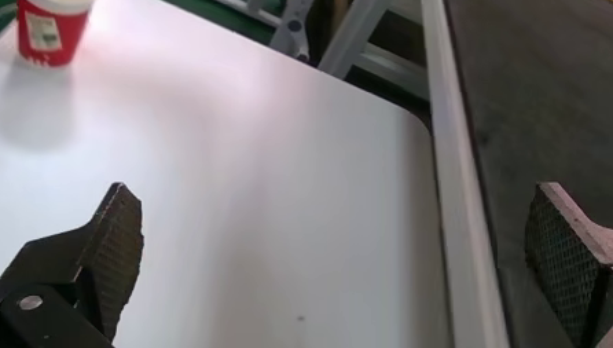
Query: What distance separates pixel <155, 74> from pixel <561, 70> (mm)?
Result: Just about 495 mm.
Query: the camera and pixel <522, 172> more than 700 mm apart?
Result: no
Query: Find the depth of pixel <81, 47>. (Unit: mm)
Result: I'd say 748 mm.
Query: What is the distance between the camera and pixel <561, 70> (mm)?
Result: About 691 mm from the camera.
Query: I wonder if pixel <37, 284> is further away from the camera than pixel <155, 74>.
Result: no
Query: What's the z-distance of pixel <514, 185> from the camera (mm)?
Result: 481 mm from the camera.
